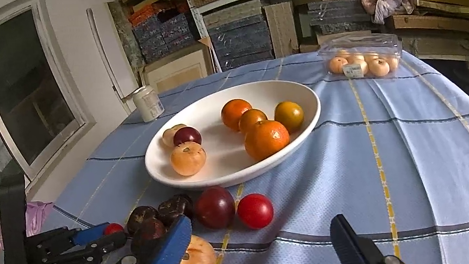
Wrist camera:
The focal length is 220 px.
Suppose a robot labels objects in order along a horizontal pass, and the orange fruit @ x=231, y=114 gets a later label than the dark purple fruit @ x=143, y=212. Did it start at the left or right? left
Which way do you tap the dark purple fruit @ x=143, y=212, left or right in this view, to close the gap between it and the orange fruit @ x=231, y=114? right
